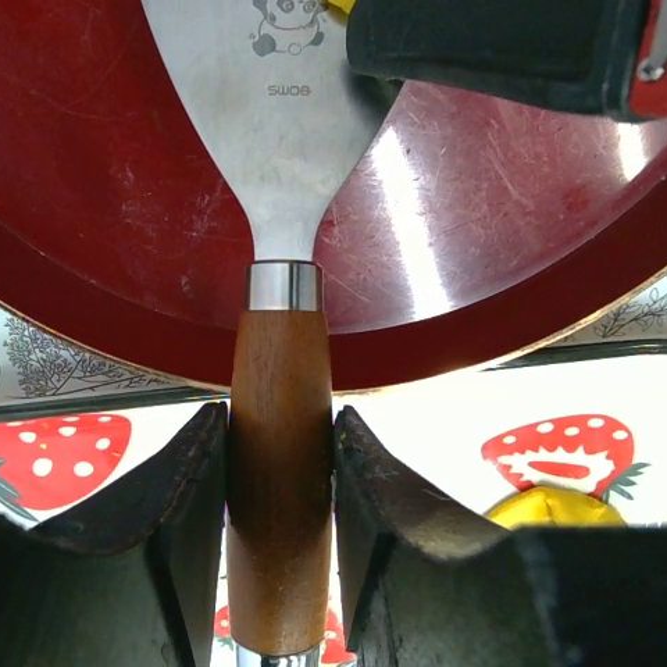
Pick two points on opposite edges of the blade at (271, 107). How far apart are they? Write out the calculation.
True size ≈ 3.3 cm
Edges: (203, 140), (349, 71)
Apparent size = √((349 - 203)² + (140 - 71)²) = 161 px
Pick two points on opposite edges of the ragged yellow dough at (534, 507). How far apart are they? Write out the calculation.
True size ≈ 4.5 cm
Edges: (492, 509), (607, 504)
Apparent size = √((607 - 492)² + (509 - 504)²) = 115 px
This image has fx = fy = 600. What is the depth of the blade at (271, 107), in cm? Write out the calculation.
Distance = focal length × true size / apparent size = 600 × 3.3 / 161 = 12.3 cm
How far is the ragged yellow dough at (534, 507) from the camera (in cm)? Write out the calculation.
Distance = focal length × true size / apparent size = 600 × 4.5 / 115 = 23.5 cm
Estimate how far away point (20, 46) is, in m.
0.17
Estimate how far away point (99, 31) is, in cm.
16.8
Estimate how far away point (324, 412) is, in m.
0.13
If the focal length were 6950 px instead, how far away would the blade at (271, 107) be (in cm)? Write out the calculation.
Distance = focal length × true size / apparent size = 6950 × 3.3 / 161 = 142.5 cm
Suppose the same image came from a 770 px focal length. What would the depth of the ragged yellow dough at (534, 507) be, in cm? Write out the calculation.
Distance = focal length × true size / apparent size = 770 × 4.5 / 115 = 30.1 cm
